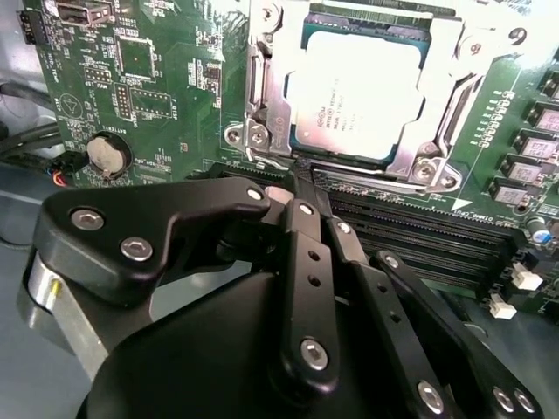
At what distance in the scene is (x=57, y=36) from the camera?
14.9 centimetres

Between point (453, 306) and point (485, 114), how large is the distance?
9.7 cm

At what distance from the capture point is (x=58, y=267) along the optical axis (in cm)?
6.8

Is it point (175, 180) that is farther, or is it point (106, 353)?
point (175, 180)

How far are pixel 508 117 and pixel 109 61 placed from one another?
6.39 inches

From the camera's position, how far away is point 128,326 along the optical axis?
6.7 cm

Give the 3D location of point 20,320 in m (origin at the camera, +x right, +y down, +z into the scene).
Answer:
(-0.108, 0.048, 0.144)

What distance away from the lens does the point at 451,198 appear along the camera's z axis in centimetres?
14.8

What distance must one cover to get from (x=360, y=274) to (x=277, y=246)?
26mm

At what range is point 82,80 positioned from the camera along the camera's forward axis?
15.9 cm

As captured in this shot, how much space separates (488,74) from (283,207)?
0.084 m

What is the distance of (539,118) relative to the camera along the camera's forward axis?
117 mm

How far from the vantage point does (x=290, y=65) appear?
0.414 feet

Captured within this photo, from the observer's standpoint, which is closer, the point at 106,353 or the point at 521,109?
the point at 106,353

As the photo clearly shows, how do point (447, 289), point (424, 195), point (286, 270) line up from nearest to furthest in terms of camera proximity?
point (286, 270) → point (424, 195) → point (447, 289)

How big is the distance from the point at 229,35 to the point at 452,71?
0.082m

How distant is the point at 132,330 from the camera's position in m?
0.066

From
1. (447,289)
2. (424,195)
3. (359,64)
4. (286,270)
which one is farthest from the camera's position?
(447,289)

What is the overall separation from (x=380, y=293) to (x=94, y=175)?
0.552 ft

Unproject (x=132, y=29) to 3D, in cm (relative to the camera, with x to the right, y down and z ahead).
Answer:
(-5.9, -7.3, 14.0)

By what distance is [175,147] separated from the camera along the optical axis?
16.7cm

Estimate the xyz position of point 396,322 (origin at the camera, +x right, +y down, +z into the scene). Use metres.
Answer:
(0.029, 0.028, 0.083)

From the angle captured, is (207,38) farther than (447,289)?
No
